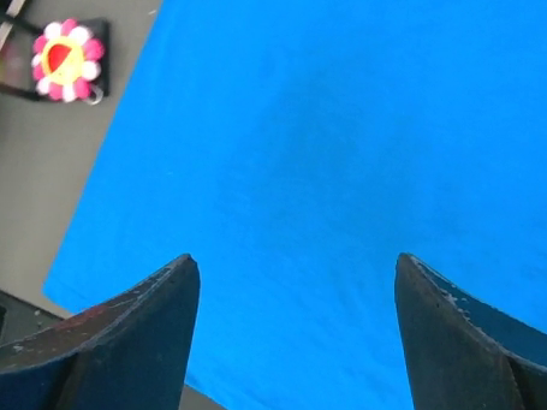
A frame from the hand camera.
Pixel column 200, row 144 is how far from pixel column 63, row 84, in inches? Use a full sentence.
The straight-line distance between pixel column 63, row 84 and pixel column 200, row 144 is 5.4 in.
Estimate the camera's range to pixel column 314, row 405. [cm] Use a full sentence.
Pixel column 314, row 405 sits 35.0 cm from the camera.
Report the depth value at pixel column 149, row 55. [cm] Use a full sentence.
From the viewpoint of this photo, pixel column 149, row 55 is 41.2 cm away.
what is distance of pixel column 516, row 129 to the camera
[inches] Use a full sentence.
From where the picture was taken, pixel column 516, row 129 is about 12.1 in away.
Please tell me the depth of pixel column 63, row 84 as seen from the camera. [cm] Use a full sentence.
From where the picture was taken, pixel column 63, row 84 is about 41.9 cm away.
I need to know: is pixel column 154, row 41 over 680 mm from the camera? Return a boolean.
false
